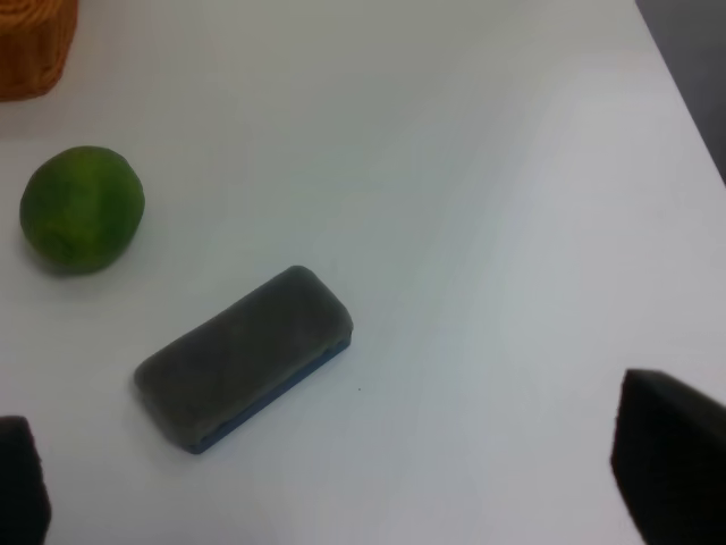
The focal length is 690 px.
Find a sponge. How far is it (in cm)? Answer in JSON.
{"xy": [241, 355], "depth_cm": 29.3}
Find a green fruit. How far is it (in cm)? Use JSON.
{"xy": [83, 207], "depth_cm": 30.4}
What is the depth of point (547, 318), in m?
0.336
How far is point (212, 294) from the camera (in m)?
0.330
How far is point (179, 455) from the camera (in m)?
0.283
